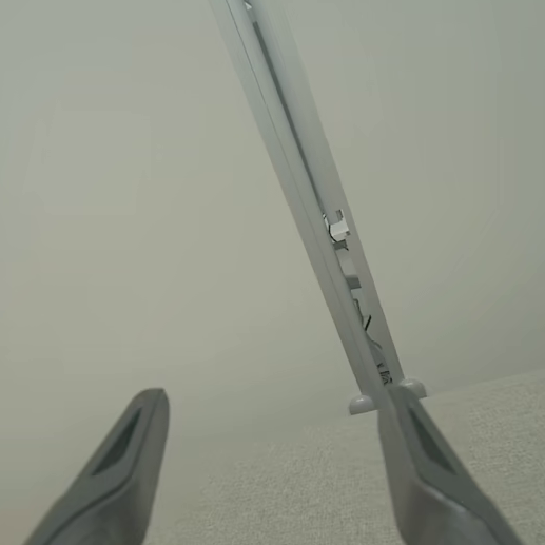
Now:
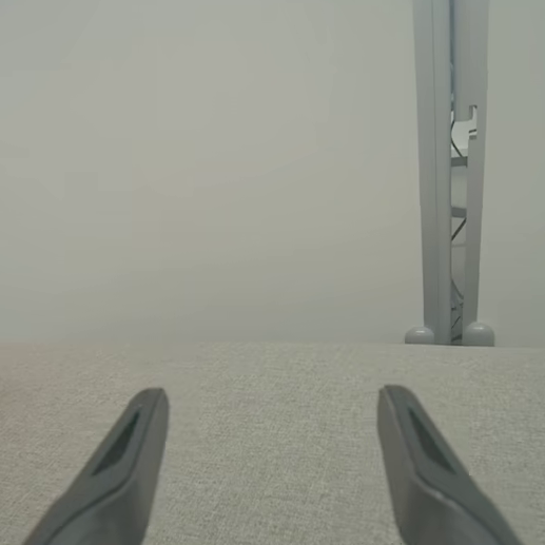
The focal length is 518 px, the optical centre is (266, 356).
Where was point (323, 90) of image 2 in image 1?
[216, 226]
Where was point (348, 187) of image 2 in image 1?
[260, 296]
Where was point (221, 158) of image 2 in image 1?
[148, 299]
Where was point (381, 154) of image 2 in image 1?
[278, 264]
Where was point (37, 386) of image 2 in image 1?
out of view
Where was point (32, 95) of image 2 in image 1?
out of view
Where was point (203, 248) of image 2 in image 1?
[152, 377]
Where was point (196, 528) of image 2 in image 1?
out of view
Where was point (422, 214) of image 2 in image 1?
[328, 303]
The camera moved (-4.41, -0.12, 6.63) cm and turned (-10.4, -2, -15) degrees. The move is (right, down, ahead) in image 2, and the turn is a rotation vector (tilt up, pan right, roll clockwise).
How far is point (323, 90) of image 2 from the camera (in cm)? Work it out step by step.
Same point in image 1: (216, 226)
Lens distortion: small
With the camera's turn undone = (216, 226) rotated by (10.4, 2, 15) degrees = (282, 115)
Disparity in x = 282 - 323 = -41 px
Pixels from centre = 282 - 266 = 16 px
Depth = (focal length * move right - pixels from centre * move ahead) / disparity = (518 * (-4.41) - 16 * 6.63) / (-41) = (-2284.38 - 106.08) / (-41) = -2390.46 / (-41) = 58.3 cm
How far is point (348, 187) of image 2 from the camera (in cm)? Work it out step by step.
Same point in image 1: (260, 296)
Lens distortion: small
With the camera's turn undone = (260, 296) rotated by (10.4, 2, 15) degrees = (307, 202)
Disparity in x = 307 - 348 = -41 px
Pixels from centre = 307 - 266 = 41 px
Depth = (focal length * move right - pixels from centre * move ahead) / disparity = (518 * (-4.41) - 41 * 6.63) / (-41) = (-2284.38 - 271.83) / (-41) = -2556.21 / (-41) = 62.3 cm
